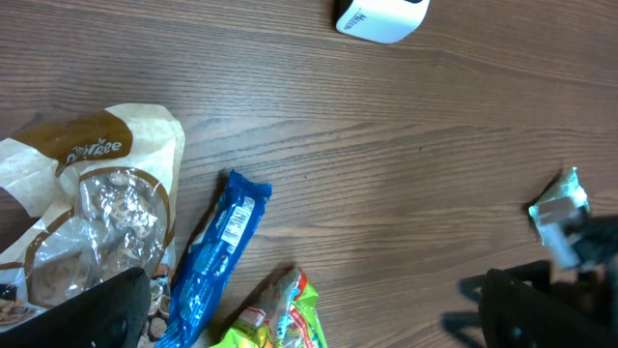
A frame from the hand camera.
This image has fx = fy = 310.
### Find the left/right offset of the blue packet relative to the tips of the gripper.
[A] right by 8.6 cm
[B] left by 8.6 cm
[B]

### Tell me whether the jaws would still fall short of the blue packet once pushed 9.4 cm along their axis.
[A] No
[B] Yes
[B]

